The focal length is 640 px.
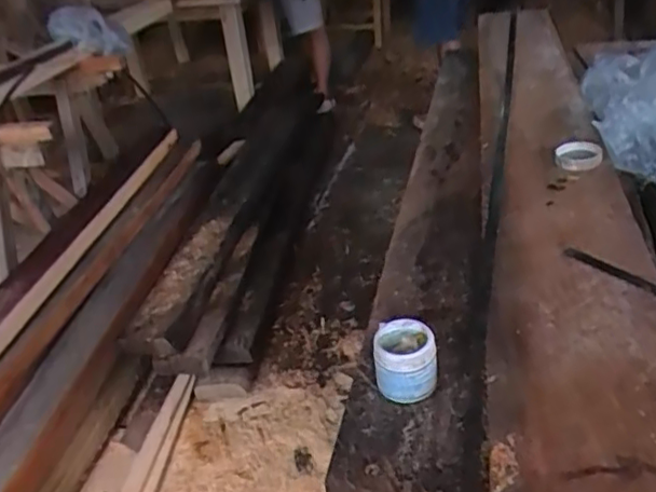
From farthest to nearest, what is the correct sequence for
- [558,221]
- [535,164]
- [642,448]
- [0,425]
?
[0,425]
[535,164]
[558,221]
[642,448]

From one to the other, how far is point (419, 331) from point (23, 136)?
1328 millimetres

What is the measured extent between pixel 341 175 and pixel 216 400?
123.8 centimetres

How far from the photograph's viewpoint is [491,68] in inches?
54.94

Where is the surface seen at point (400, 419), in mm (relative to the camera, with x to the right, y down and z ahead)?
(81, 192, 712)

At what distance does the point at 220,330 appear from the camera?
1.884 metres

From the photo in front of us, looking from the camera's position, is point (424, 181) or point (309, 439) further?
point (309, 439)

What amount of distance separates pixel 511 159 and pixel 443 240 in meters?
0.198

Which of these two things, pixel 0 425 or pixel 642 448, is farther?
pixel 0 425

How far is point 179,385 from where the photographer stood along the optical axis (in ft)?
5.948

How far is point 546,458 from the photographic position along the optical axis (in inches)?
22.53

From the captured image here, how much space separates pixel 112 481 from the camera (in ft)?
5.530

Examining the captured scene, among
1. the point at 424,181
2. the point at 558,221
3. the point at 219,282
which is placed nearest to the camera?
the point at 558,221

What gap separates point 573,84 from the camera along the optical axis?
133.1 centimetres

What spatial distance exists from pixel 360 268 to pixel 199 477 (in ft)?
3.120

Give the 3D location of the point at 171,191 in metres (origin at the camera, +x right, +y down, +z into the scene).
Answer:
(-0.517, -0.179, 2.110)

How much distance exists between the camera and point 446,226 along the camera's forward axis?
101.8cm

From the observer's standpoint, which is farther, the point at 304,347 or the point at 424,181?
the point at 304,347

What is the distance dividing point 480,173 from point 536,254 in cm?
25.2

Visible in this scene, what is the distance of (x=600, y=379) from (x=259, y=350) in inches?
59.66

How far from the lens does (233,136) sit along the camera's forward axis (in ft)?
8.363

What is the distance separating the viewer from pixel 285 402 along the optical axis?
1849 mm

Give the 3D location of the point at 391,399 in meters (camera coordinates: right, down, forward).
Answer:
(0.073, 0.179, 0.746)
